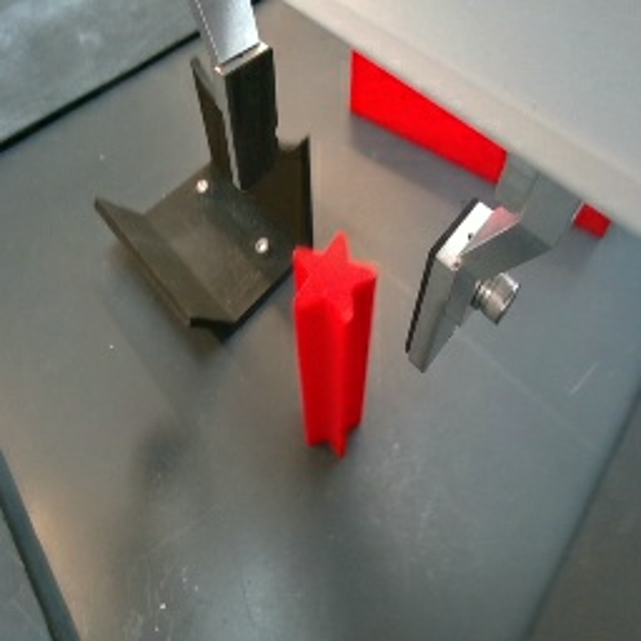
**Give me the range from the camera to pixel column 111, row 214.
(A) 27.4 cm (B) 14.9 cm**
A

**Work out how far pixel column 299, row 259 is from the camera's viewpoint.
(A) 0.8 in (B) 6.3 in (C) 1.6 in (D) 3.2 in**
B

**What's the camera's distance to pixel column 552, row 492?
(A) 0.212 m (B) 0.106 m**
A

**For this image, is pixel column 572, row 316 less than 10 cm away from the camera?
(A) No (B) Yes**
A

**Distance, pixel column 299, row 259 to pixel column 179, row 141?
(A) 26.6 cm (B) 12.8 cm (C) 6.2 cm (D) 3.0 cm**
A

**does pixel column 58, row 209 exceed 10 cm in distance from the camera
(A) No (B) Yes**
B

